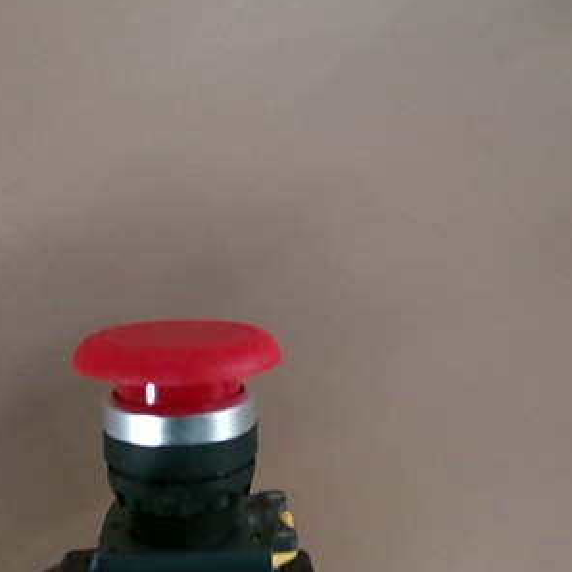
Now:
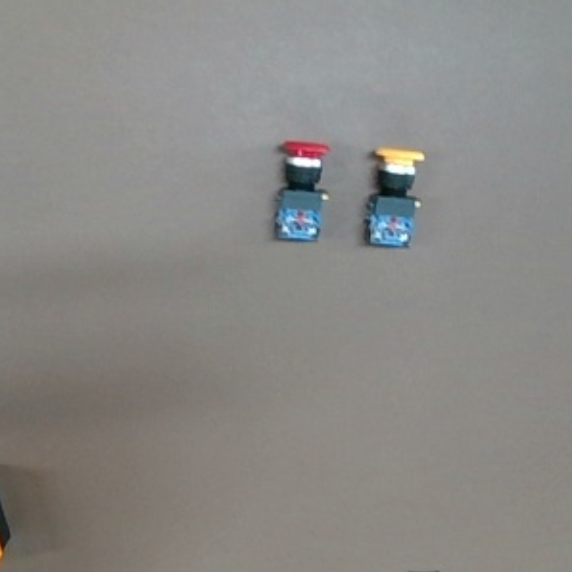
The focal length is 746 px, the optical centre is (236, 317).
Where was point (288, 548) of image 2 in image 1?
out of view
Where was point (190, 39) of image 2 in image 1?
out of view
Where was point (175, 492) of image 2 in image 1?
[371, 532]
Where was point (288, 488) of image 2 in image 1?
[556, 477]
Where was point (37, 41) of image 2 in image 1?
out of view
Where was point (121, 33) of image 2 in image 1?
out of view
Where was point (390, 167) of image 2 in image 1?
out of view
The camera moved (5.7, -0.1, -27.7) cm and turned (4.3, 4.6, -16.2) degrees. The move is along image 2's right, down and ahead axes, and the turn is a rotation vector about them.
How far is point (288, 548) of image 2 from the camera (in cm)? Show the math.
Match in image 1: out of view, so can't triangulate
Depth by eye ≈ 68.4 cm
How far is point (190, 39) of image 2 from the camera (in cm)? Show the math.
Match in image 1: out of view, so can't triangulate
Depth by eye ≈ 59.1 cm
